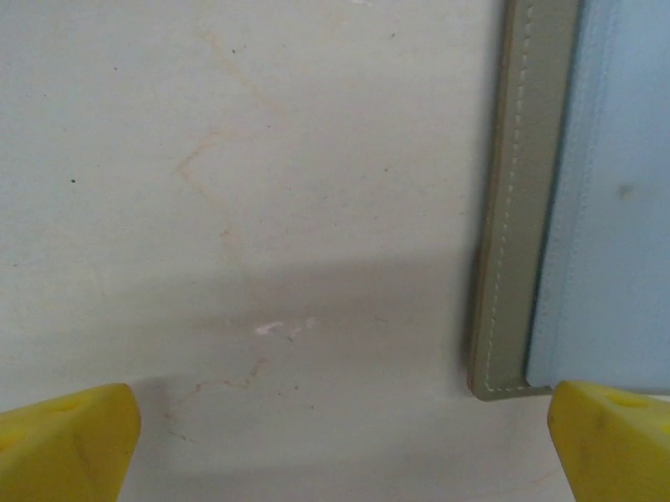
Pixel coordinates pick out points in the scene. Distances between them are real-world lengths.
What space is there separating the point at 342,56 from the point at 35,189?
76 mm

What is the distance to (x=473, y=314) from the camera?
4.12 inches

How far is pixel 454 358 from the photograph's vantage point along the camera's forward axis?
0.357 ft

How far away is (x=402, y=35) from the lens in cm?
8.6

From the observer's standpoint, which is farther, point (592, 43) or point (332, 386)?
point (332, 386)

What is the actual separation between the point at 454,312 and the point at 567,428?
0.034 metres

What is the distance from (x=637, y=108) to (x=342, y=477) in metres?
0.122

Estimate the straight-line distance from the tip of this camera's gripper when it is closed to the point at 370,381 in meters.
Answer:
0.019

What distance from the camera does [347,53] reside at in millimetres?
86

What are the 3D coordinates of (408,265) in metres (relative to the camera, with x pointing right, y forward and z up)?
(0.018, 0.101, -0.004)

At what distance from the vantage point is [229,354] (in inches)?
4.23

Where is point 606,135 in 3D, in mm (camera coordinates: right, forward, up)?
(61, 91, 26)

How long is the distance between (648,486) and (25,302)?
0.135m

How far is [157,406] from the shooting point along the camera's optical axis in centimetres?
11.2

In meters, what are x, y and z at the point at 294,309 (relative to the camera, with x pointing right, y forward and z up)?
(-0.010, 0.104, -0.015)

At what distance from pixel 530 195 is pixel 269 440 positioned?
3.73 inches

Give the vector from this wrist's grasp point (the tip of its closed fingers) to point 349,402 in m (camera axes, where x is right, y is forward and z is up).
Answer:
(0.002, 0.019, -0.007)

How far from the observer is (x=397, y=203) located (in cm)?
9.6

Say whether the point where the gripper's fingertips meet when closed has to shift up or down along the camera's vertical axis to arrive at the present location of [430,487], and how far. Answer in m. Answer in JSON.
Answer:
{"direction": "down", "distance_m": 0.037}

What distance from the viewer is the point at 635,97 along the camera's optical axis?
89mm

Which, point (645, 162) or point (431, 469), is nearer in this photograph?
point (645, 162)

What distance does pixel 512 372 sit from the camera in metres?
0.109

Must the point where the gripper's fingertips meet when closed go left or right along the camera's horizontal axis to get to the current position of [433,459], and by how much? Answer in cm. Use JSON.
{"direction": "right", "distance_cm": 2.7}
